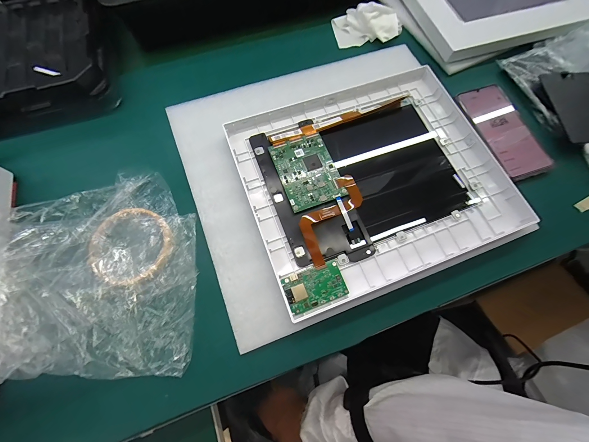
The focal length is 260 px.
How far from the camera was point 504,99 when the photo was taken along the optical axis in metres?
0.367

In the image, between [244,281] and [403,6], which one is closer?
[244,281]

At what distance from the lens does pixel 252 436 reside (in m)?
0.390

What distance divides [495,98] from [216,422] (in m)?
0.551

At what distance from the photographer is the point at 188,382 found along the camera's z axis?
258 mm

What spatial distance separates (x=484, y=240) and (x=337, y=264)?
0.559ft

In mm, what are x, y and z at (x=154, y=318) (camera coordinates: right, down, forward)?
(-144, 100, 266)

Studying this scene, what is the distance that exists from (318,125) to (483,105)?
0.251 m

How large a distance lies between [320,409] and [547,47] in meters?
0.625

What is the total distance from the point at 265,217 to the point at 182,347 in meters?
0.162

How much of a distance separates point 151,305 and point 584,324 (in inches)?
43.39

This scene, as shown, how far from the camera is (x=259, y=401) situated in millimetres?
463

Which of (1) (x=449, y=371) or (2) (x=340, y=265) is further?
(1) (x=449, y=371)

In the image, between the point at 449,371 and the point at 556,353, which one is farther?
the point at 556,353

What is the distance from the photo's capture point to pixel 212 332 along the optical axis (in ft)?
0.879

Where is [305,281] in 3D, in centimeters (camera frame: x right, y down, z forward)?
(1.2, 6.5, 28.0)

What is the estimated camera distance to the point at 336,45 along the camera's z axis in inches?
16.27

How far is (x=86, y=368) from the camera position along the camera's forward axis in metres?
0.237

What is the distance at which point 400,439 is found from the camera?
0.885 feet

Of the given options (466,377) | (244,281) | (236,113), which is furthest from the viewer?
(466,377)

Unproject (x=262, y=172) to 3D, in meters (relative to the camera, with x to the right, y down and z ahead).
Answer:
(-0.040, -0.061, 0.321)

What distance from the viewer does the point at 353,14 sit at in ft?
1.376

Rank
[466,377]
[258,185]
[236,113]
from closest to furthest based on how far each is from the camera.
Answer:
1. [258,185]
2. [236,113]
3. [466,377]
